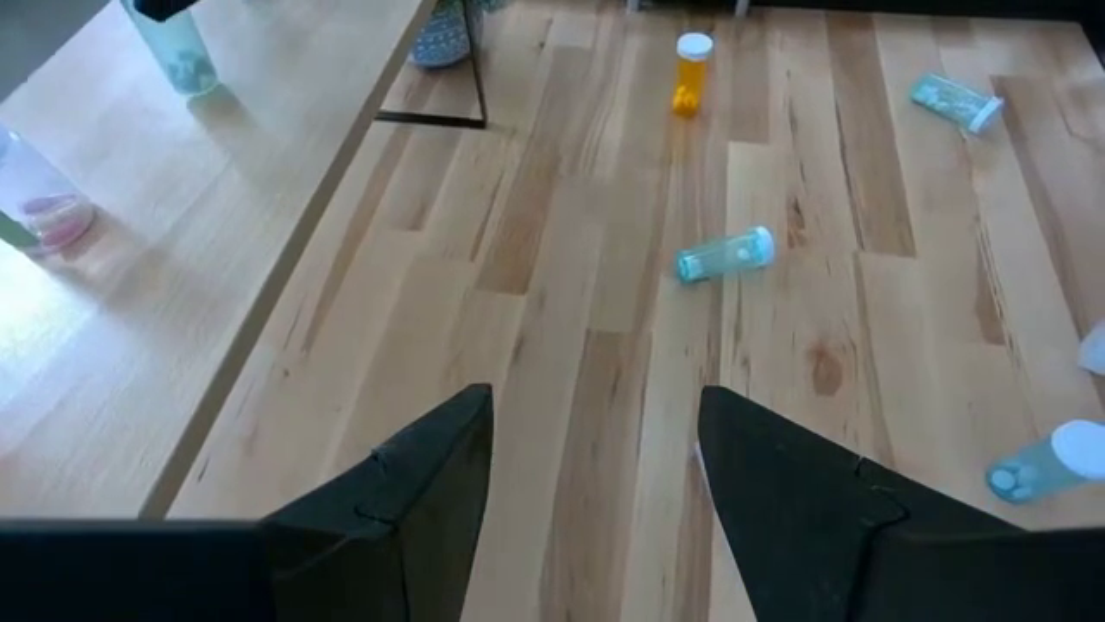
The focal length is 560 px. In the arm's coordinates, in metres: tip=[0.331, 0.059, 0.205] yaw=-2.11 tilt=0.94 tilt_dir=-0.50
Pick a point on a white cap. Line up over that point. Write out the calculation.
White cap: at (1079, 434)
Going straight down, the gripper lands at: (601, 584)
Error right in the image ~ 0.226 m
Error up in the image ~ 0.053 m
Image right, in the arm's axes = (cos(yaw), sin(yaw)) = (cos(-2.11), sin(-2.11)) = (-0.513, -0.858)
Image up, in the arm's axes = (-sin(yaw), cos(yaw)) = (0.858, -0.513)
Move = error right * image right + error up * image up = 0.226 * (-0.513, -0.858) + 0.053 * (0.858, -0.513) = (-0.070, -0.221) m
New position = tip + move = (0.331, 0.059) + (-0.070, -0.221) = (0.261, -0.162) m
Length of the move = sqrt((-0.070)**2 + (-0.221)**2) = 0.232 m
Lined up before moving (within 0.02 m)? 0.232 >= 0.02, so no
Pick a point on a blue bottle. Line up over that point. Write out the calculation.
Blue bottle: at (734, 253)
Going straight down, the gripper lands at: (601, 584)
Error right in the image ~ 0.100 m
Error up in the image ~ 0.203 m
Image right, in the arm's axes = (cos(yaw), sin(yaw)) = (cos(-2.11), sin(-2.11)) = (-0.513, -0.858)
Image up, in the arm's axes = (-sin(yaw), cos(yaw)) = (0.858, -0.513)
Move = error right * image right + error up * image up = 0.100 * (-0.513, -0.858) + 0.203 * (0.858, -0.513) = (0.123, -0.190) m
New position = tip + move = (0.331, 0.059) + (0.123, -0.190) = (0.454, -0.131) m
Length of the move = sqrt(0.123**2 + (-0.190)**2) = 0.226 m
Lined up before moving (within 0.02 m)? 0.226 >= 0.02, so no
